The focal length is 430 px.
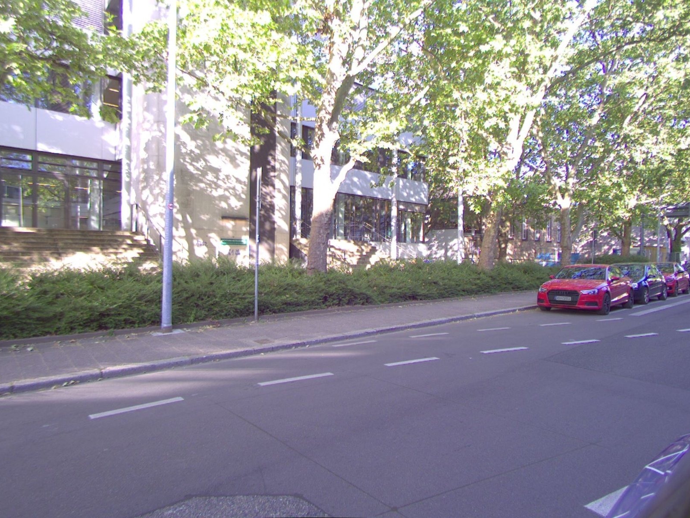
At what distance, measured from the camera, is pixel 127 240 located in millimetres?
14944

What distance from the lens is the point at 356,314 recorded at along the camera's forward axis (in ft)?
34.5

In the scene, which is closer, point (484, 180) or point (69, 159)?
point (484, 180)

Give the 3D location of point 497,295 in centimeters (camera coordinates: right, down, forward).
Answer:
(555, 128, 1611)

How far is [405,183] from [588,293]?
21.8m

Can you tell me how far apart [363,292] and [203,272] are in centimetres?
444

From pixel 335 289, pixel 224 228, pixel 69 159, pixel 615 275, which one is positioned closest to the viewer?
pixel 335 289

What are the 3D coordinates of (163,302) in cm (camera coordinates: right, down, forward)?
(-341, 78, 782)

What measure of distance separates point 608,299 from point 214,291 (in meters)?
10.8

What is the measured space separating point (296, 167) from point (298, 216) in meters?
2.33

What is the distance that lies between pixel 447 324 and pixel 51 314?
8.20 meters

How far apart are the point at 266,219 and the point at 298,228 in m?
2.72

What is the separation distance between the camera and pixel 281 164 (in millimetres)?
19457

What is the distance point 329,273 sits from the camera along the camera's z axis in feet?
37.4

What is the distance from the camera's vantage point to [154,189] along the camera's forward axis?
16.0m

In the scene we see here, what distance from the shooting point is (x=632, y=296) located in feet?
47.0

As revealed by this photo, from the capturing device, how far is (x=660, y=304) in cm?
1484

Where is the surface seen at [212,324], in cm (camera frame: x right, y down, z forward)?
(-268, 127, 848)

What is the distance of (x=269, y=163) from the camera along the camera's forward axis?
1901 cm

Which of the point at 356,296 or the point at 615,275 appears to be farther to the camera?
the point at 615,275

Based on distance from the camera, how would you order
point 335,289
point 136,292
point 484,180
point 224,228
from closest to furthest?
point 136,292
point 335,289
point 484,180
point 224,228

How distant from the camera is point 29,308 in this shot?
6.78 metres
